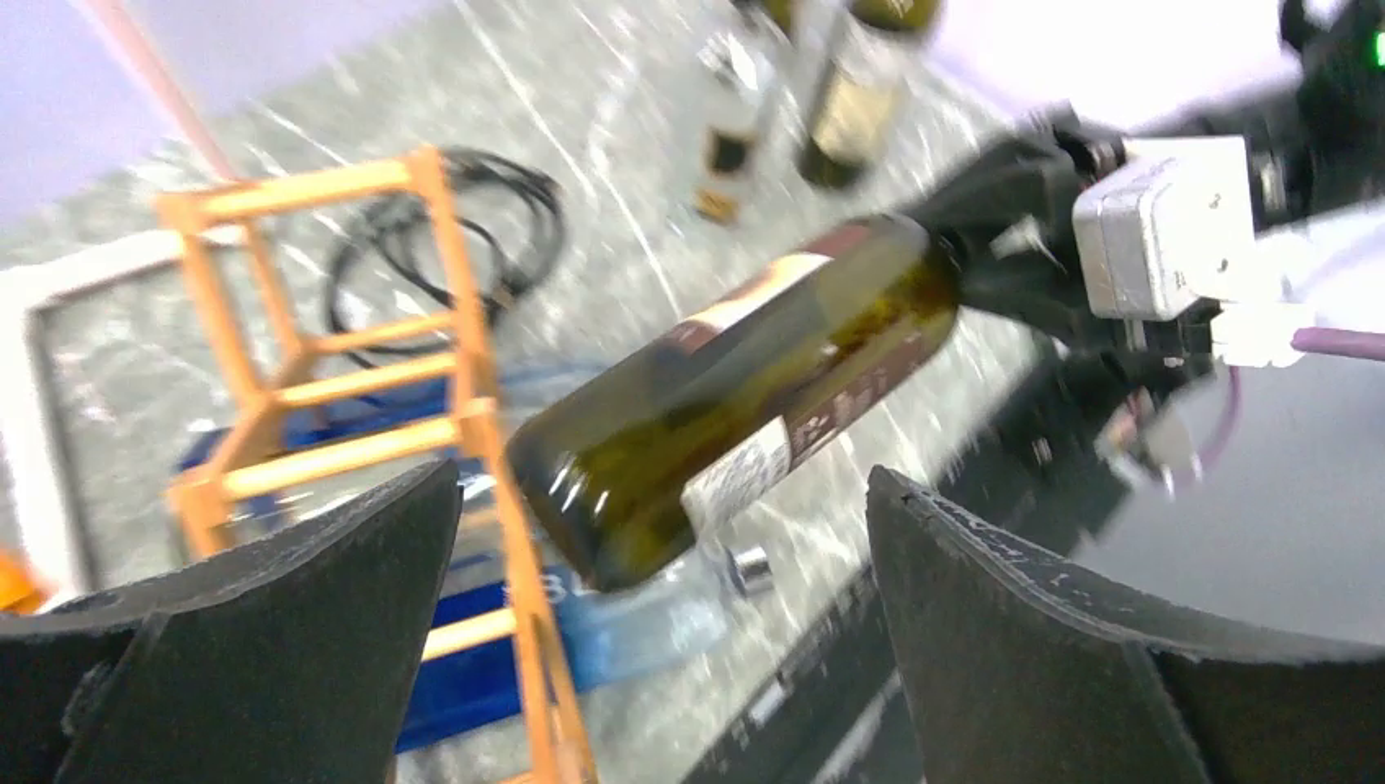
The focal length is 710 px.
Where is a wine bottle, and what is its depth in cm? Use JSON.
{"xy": [680, 433], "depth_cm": 23.8}
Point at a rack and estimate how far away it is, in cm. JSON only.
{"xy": [252, 466], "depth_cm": 29.1}
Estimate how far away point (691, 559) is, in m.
0.427
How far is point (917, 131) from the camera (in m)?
0.747
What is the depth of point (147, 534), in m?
0.496
